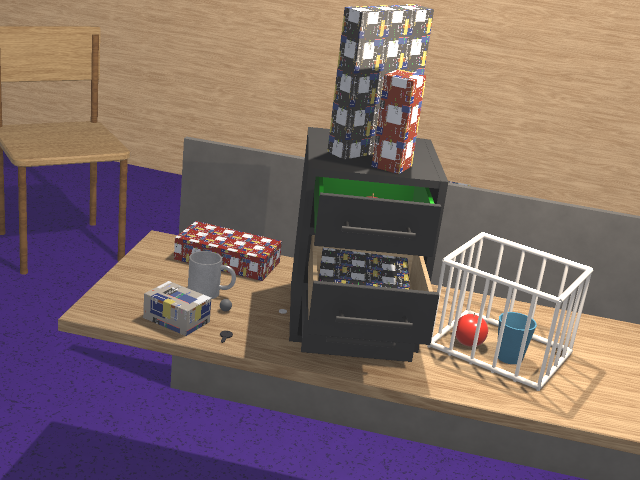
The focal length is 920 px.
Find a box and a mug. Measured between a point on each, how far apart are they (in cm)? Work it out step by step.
Box: pixel (177, 308), depth ≈ 191.5 cm
Mug: pixel (207, 273), depth ≈ 205.8 cm
Offset across the image ≈ 8.1 cm
Depth offset = 205.8 − 191.5 = 14.3 cm
Straight-line distance = √(offset across the image² + depth offset²) = √(8.1² + 14.3²) = 16.4 cm
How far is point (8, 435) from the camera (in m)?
2.581
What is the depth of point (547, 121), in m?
4.067
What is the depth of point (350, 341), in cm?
183.7
